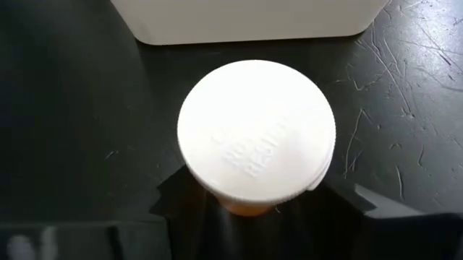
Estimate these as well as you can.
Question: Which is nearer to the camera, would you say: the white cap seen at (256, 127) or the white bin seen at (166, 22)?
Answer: white cap

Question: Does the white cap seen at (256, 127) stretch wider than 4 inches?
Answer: no

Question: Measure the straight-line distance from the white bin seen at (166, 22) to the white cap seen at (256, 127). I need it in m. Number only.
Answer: 0.107

